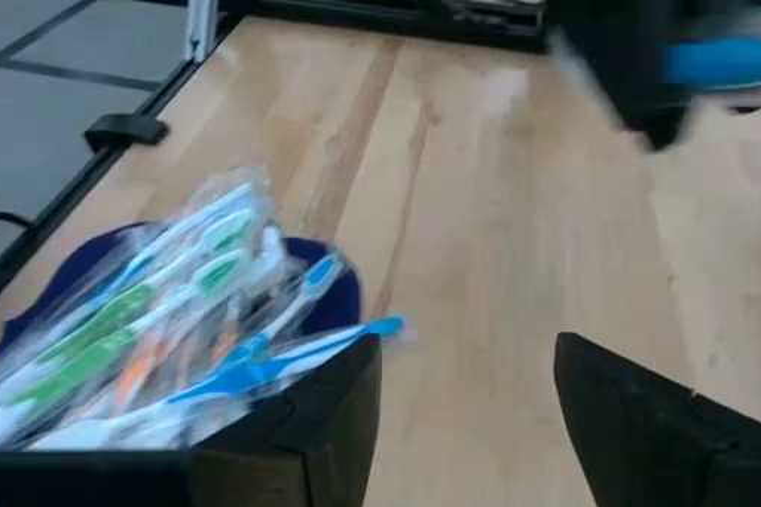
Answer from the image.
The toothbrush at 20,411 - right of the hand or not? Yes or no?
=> no
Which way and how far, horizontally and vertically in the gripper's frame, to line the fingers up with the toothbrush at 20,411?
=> left: 19.2 cm; down: 8.0 cm
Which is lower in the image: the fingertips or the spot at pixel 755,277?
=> the fingertips
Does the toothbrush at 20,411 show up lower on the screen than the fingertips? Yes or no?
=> yes
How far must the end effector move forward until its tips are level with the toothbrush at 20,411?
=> ~8.3 cm
